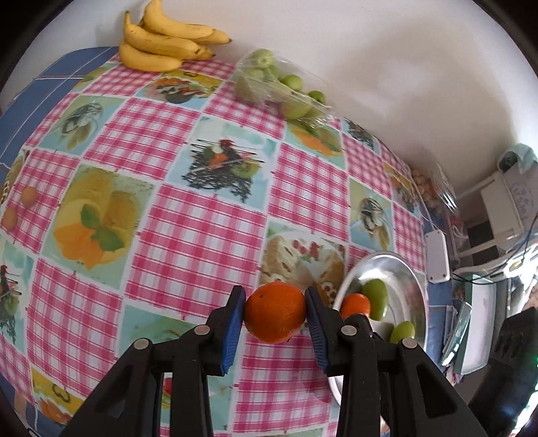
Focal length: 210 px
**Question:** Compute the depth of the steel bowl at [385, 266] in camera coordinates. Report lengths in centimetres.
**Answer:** Roughly 27.4 centimetres

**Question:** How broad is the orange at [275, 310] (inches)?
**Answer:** Roughly 1.4 inches

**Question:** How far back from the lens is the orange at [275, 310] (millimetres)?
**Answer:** Roughly 101 millimetres

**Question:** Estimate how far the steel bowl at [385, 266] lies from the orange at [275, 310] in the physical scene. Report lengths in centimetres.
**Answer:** Roughly 24.0 centimetres

